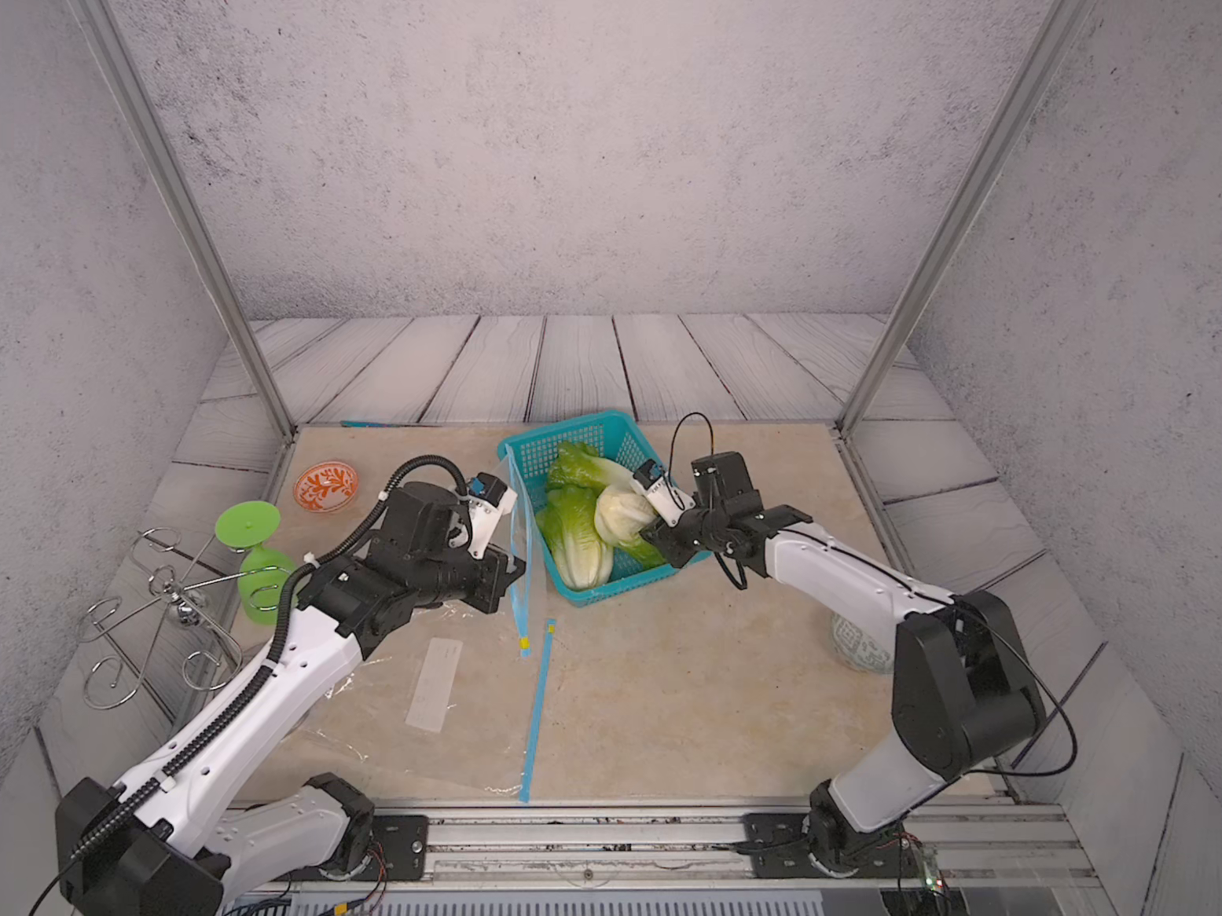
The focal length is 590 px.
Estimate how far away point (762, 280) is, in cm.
103.2
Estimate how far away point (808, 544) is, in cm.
60.5
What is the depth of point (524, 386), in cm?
120.1
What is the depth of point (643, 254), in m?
0.996
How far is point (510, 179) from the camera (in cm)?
90.3
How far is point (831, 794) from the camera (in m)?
0.650
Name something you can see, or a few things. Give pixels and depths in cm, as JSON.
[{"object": "orange patterned bowl", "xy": [323, 486], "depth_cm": 110.0}, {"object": "metal wire cup rack", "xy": [177, 589], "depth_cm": 64.7}]
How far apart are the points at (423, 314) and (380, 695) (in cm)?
65.1
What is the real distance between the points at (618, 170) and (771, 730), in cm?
84.8
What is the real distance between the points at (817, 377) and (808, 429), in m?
0.113
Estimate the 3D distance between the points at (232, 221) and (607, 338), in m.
0.658
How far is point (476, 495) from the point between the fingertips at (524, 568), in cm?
13.6
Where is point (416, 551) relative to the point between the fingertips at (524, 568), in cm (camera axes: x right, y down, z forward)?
-10.2, -4.4, -16.8
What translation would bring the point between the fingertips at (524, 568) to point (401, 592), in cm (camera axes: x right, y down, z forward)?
-11.0, -1.1, -19.8
